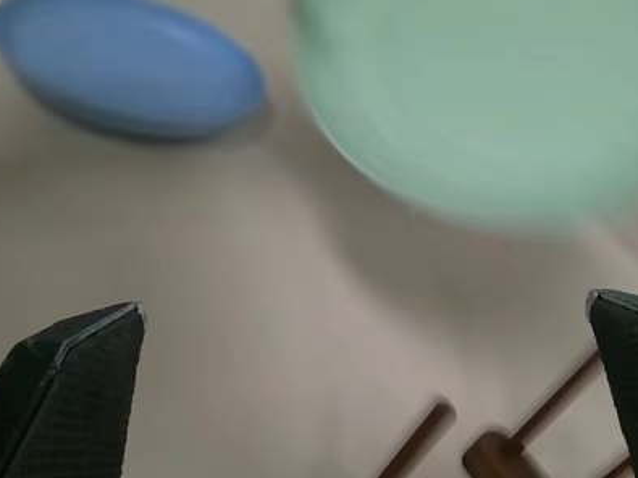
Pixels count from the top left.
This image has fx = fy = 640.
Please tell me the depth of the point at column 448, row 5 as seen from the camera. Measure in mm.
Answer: 314 millimetres.
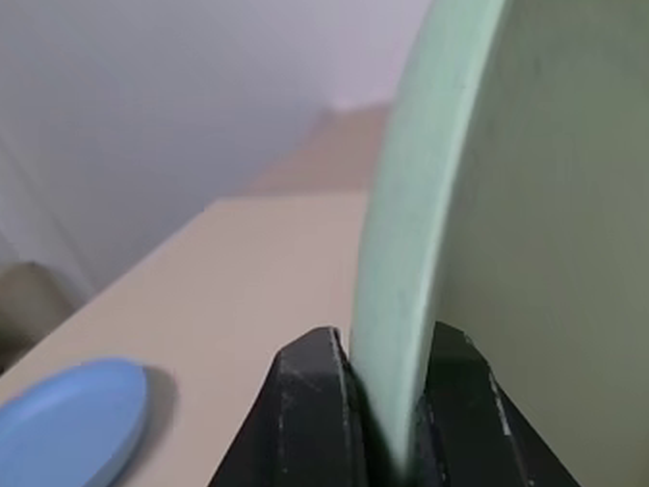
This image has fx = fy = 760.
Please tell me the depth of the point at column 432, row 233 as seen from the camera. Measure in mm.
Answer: 71 millimetres.
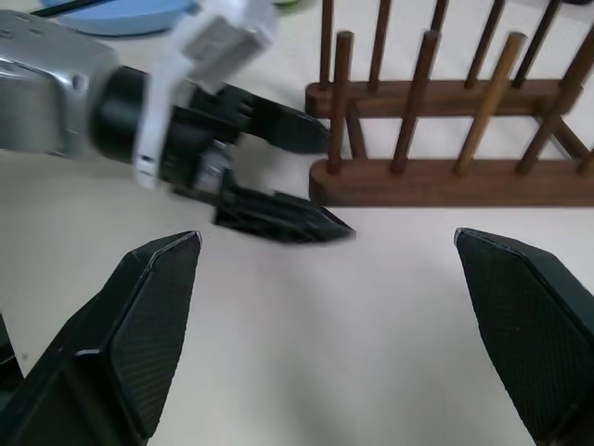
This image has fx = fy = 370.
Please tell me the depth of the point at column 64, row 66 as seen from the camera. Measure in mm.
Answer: 159 millimetres.
